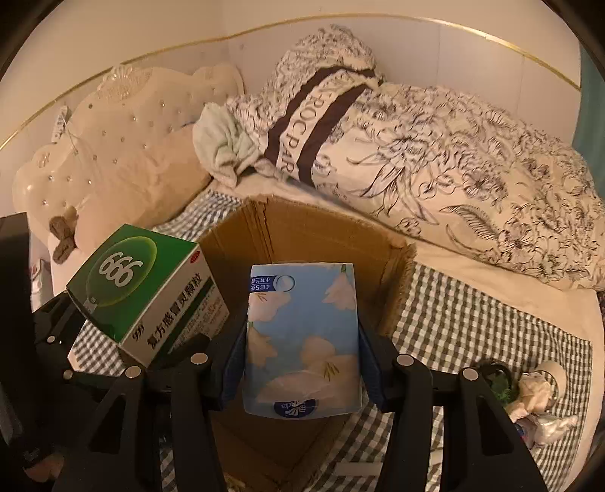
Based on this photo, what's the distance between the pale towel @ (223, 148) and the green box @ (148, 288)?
590 millimetres.

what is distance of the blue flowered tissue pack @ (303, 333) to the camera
95 millimetres.

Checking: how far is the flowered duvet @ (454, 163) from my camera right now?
348 millimetres.

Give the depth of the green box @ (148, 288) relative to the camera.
102 millimetres.

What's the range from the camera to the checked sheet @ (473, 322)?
299 millimetres.

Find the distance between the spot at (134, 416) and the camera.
41 millimetres.

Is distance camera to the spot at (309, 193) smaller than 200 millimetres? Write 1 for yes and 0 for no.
0

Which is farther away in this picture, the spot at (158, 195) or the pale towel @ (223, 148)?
The pale towel @ (223, 148).

